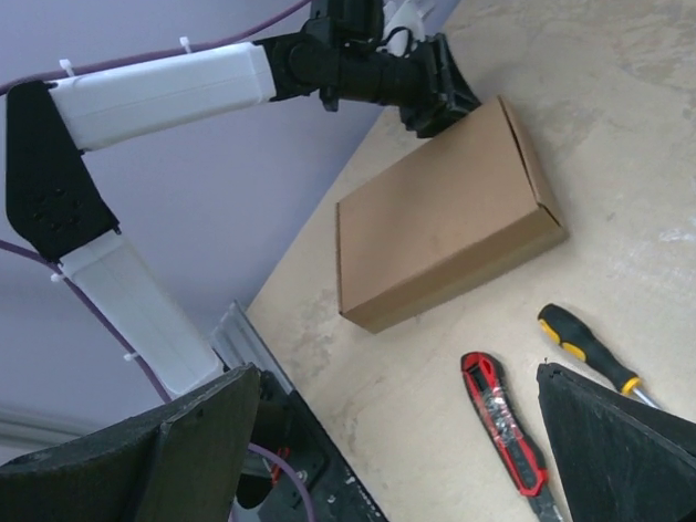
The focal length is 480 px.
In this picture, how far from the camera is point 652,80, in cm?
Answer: 46.9
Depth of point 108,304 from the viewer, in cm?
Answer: 45.6
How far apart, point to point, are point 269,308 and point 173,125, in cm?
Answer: 39.9
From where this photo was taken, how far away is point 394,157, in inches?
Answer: 29.0
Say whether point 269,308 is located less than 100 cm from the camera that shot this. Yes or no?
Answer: yes
